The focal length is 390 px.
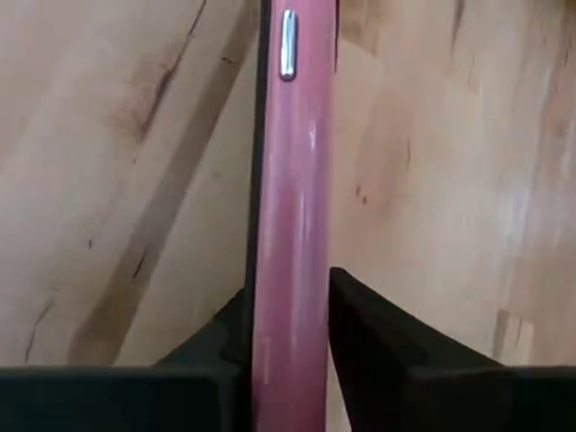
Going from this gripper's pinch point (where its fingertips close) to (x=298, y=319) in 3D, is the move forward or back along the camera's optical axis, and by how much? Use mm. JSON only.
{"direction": "back", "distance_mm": 46}

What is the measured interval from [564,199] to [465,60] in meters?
0.071

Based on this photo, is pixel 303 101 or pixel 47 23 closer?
pixel 303 101

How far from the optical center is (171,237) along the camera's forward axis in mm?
107

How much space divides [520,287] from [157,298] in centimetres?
13.2

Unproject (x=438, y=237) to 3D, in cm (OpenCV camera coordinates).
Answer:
(5.3, 0.7, 14.0)

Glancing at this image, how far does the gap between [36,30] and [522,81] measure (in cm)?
17.8

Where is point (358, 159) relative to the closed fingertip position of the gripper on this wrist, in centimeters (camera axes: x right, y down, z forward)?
(1.9, -3.9, 2.2)

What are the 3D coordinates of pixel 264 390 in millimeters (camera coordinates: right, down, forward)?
(-4, 27, 60)

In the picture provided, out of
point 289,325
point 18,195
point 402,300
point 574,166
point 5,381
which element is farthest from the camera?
point 574,166

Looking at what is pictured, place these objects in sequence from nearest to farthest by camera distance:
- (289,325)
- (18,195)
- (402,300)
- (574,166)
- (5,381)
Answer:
(5,381) < (289,325) < (18,195) < (402,300) < (574,166)

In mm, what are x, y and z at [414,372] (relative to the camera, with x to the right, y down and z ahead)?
(18, 23, 56)

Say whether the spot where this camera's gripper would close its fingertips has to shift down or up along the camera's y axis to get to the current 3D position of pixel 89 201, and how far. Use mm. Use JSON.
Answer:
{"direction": "up", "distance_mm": 24}

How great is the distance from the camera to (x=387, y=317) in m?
0.076

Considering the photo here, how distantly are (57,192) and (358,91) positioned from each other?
0.100 meters

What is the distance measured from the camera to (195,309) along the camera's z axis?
10.7 cm

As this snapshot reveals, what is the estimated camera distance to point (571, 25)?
18.3cm

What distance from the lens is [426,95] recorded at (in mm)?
147

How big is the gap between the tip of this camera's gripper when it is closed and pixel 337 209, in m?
0.030

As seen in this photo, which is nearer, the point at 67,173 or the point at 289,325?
the point at 289,325

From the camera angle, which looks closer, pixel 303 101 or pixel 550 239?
pixel 303 101

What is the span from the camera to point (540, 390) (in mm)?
36

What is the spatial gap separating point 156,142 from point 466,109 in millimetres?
116

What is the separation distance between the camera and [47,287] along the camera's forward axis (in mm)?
94

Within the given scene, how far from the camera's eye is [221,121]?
11.7 centimetres

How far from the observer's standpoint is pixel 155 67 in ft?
0.366

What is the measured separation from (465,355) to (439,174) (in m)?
0.094
